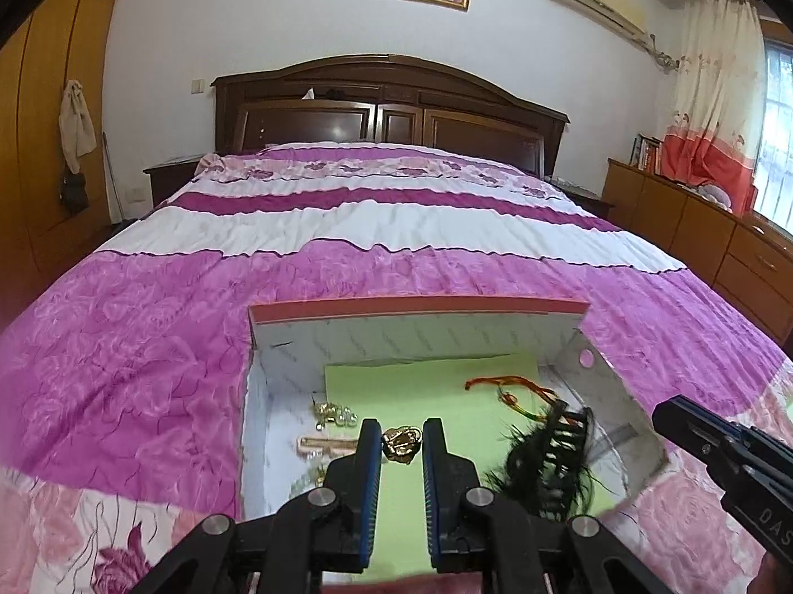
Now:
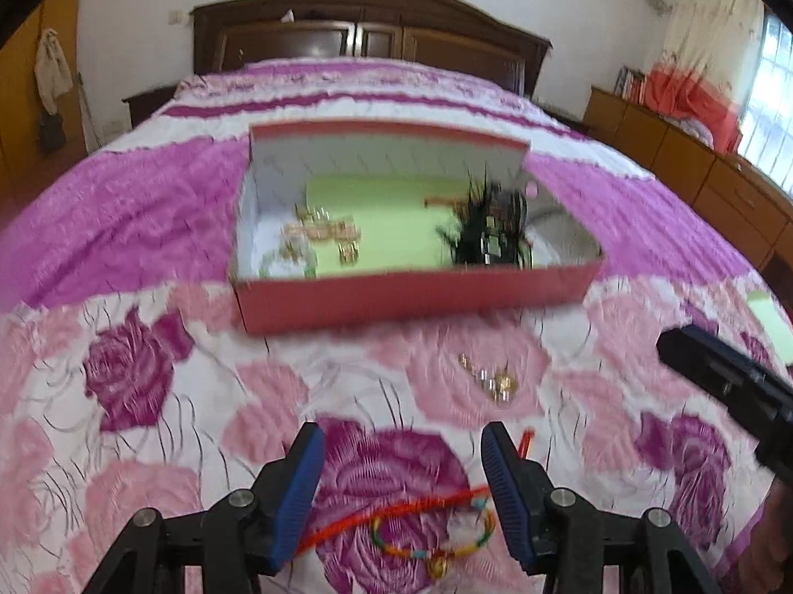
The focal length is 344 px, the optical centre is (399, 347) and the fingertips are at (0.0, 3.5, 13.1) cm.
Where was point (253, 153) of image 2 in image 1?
[259, 334]
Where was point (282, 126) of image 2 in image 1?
[292, 306]
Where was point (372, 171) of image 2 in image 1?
[403, 351]
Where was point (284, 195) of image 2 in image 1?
[299, 380]
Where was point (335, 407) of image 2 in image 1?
out of view
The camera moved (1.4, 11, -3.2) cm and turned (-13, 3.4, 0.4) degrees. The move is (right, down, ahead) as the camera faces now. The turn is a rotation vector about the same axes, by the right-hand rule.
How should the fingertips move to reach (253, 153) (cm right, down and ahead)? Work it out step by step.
Match in image 1: (259, 334)
Lens distortion: too large to triangulate
Estimated depth ≈ 23.9 cm
Right of the camera ≈ -12.4 cm
Down from the camera ≈ -16.5 cm
Offset = (right, down, depth) − fingertips = (-12.4, -16.5, 23.9) − (0.0, 3.5, 13.1) = (-12.4, -20.0, 10.8) cm
Would closing now pinch that exact spot? no
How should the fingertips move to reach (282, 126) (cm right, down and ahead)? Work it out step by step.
Match in image 1: (292, 306)
Lens distortion: too large to triangulate
Estimated depth ≈ 22.6 cm
Right of the camera ≈ -9.6 cm
Down from the camera ≈ -18.0 cm
Offset = (right, down, depth) − fingertips = (-9.6, -18.0, 22.6) − (0.0, 3.5, 13.1) = (-9.6, -21.5, 9.5) cm
Would closing now pinch that exact spot? no
